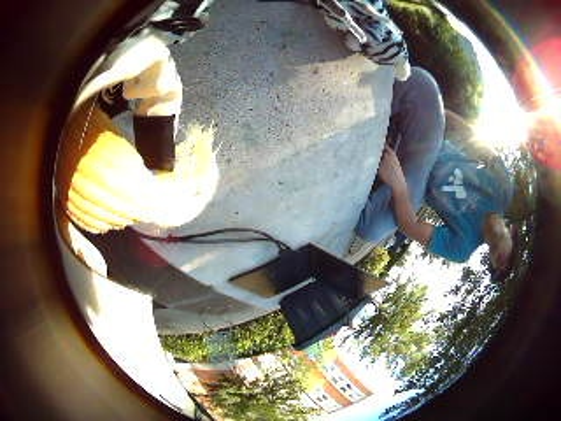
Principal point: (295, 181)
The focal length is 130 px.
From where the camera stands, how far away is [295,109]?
15.3 cm

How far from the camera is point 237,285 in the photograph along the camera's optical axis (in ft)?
1.032

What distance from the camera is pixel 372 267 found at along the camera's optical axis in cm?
384.0

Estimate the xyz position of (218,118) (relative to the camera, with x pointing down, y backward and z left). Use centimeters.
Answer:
(-8.4, -11.9, 8.0)

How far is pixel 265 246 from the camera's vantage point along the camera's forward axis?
0.291m

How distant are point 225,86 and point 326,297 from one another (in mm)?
883

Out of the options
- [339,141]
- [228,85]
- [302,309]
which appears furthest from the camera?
[302,309]

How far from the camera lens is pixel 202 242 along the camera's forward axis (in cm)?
18.3

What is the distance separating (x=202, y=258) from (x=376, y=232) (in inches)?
24.04

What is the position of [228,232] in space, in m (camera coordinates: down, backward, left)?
(0.066, -0.216, 0.111)

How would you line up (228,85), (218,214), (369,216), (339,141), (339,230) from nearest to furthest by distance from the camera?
(228,85)
(218,214)
(339,141)
(339,230)
(369,216)

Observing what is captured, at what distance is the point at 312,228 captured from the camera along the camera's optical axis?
0.341 meters

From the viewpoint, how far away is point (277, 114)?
147mm

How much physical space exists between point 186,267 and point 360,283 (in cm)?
46.7

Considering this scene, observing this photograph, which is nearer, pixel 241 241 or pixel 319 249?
pixel 241 241

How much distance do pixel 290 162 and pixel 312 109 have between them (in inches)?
3.33

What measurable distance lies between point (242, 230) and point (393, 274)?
6236 mm

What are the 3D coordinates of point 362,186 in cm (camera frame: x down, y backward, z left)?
(-2.5, -36.5, -21.1)

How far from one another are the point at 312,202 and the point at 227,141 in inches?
7.96

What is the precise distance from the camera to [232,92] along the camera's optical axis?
109mm

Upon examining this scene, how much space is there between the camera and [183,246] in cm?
18.6

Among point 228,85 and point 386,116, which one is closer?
point 228,85
